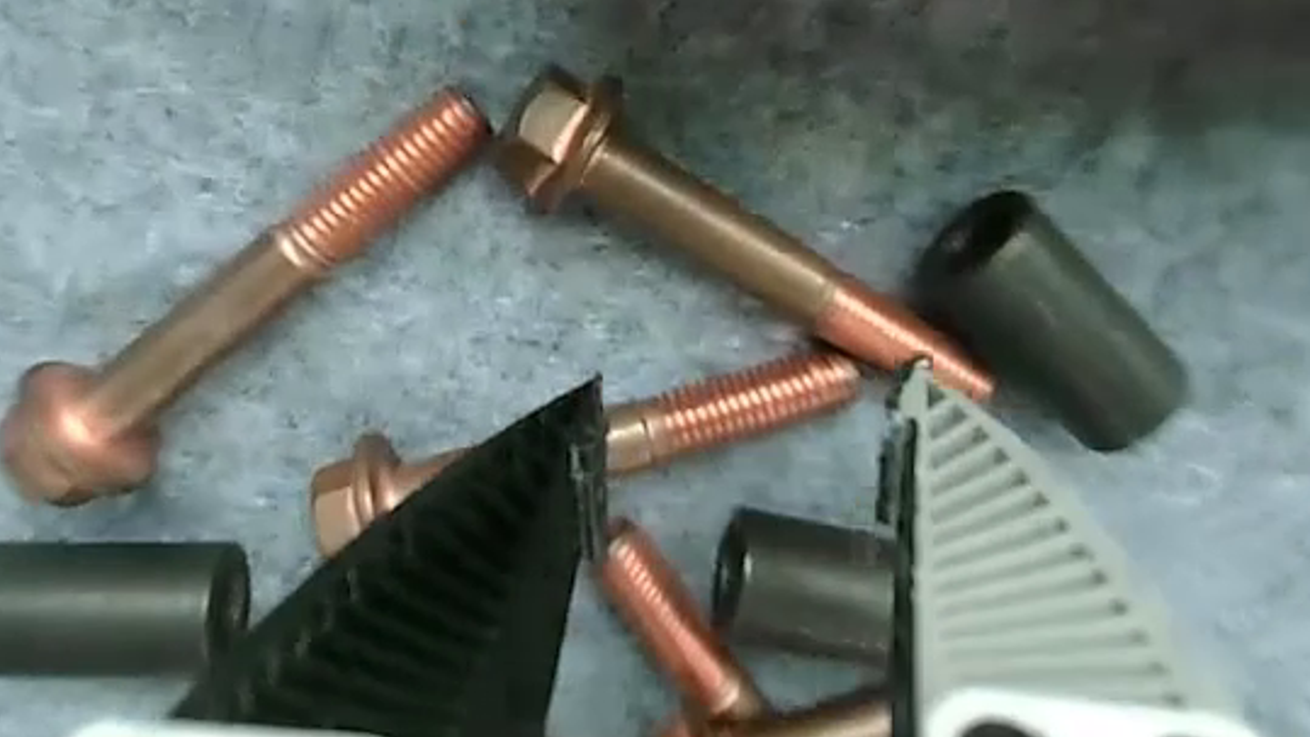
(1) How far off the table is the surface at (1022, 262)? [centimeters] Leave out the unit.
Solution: 1.5
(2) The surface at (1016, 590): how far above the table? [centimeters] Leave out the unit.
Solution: 6.3
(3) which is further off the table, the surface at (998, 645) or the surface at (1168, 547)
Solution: surface at (998, 645)
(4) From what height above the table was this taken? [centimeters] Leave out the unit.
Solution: 14.5
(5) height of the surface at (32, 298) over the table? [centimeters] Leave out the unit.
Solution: 0.0
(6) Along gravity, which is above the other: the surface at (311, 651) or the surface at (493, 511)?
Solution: surface at (311, 651)
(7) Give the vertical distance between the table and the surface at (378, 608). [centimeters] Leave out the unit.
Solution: 6.2
